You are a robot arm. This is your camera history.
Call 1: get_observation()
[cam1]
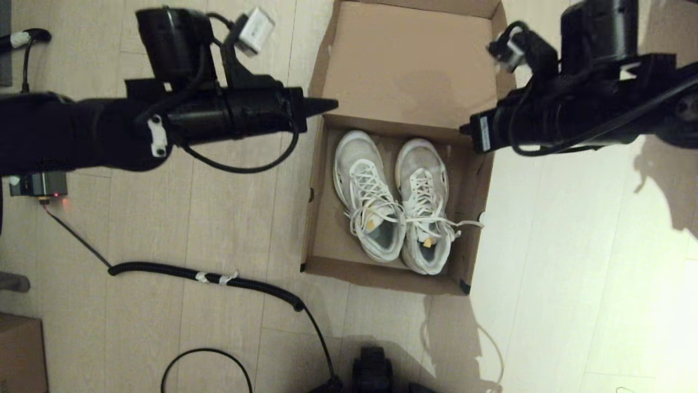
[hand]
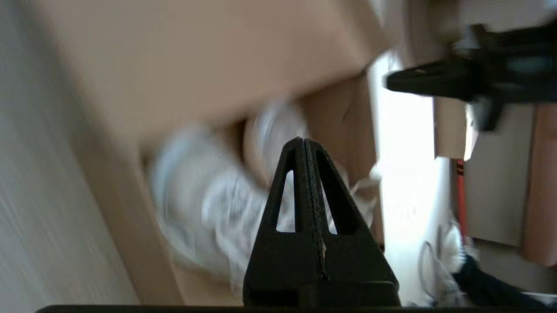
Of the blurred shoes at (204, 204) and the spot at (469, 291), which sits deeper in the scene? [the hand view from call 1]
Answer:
The spot at (469, 291).
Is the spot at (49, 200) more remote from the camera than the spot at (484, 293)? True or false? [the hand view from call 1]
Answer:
False.
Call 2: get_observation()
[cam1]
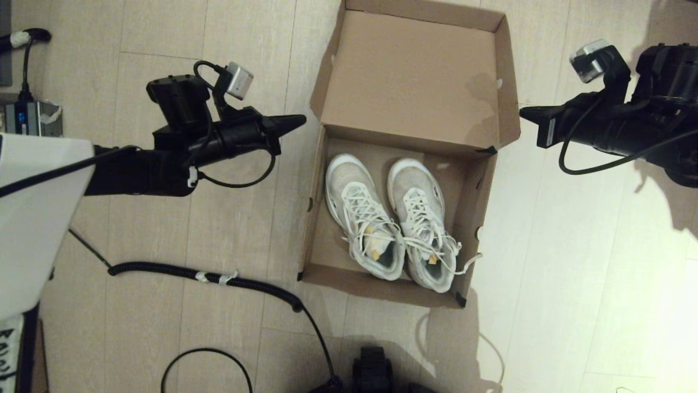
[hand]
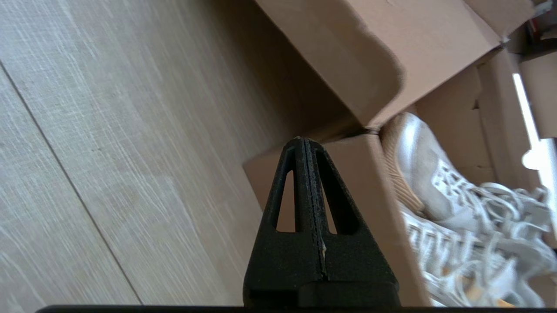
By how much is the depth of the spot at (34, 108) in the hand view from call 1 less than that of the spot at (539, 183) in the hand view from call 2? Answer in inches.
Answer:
3.9 in.
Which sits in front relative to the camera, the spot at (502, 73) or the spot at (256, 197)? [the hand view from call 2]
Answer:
The spot at (256, 197).
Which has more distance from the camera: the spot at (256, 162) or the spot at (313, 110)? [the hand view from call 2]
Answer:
The spot at (313, 110).
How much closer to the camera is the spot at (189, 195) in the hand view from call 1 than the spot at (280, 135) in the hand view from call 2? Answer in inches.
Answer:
1.9 in.
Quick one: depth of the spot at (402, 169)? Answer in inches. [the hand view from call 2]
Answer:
10.6 in.
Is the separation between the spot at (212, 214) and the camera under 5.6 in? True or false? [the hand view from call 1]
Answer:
False.
